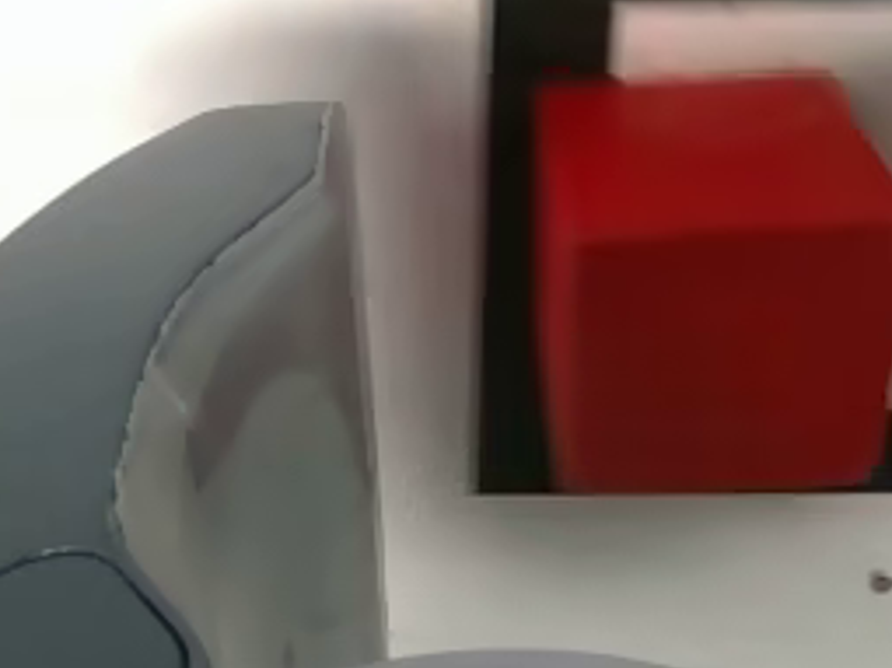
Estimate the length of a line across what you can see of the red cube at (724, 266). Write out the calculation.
Real span ≈ 5.5 cm
Edges: (724, 78), (724, 491)
Span in pixels = 491 − 78 = 413 px
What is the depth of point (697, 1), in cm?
18.1
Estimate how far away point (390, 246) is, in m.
0.204
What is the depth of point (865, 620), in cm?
24.4
